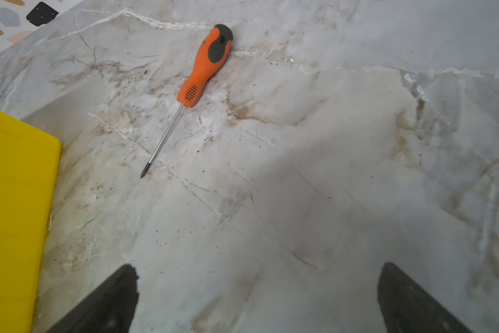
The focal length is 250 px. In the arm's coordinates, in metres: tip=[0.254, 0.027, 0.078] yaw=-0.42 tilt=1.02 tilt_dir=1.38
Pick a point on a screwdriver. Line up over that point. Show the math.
Screwdriver: pixel (213, 52)
Where the gripper would land: (299, 281)
Gap right in the image ≈ -0.064 m
Gap up in the image ≈ 0.180 m
Image right, in the arm's axes = (cos(yaw), sin(yaw)) = (cos(-0.42), sin(-0.42)) = (0.913, -0.408)
Image up, in the arm's axes = (-sin(yaw), cos(yaw)) = (0.408, 0.913)
Move = gap right × image right + gap up × image up = -0.064 × (0.913, -0.408) + 0.180 × (0.408, 0.913) = (0.015, 0.190) m
Target = tip + move = (0.254, 0.027) + (0.015, 0.190) = (0.269, 0.217) m
Distance to move = √(0.015² + 0.190²) = 0.191 m
Lined up to begin with (within 0.02 m)? 0.191 ≥ 0.02, so no
